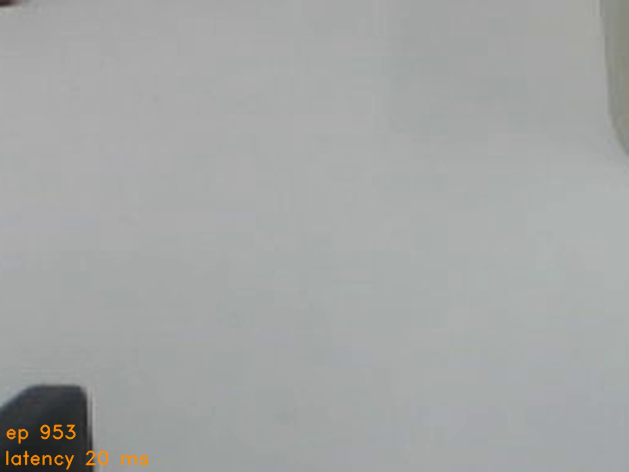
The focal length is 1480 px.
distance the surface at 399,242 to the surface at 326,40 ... 0.102 metres
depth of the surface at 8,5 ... 0.570 metres
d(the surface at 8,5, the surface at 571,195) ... 0.227 metres
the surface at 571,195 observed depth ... 0.493 metres
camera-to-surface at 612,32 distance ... 0.482 metres
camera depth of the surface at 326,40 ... 0.549 metres
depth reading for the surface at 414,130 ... 0.517 metres
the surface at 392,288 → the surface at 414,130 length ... 0.071 metres
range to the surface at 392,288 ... 0.471 metres
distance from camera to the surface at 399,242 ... 0.484 metres
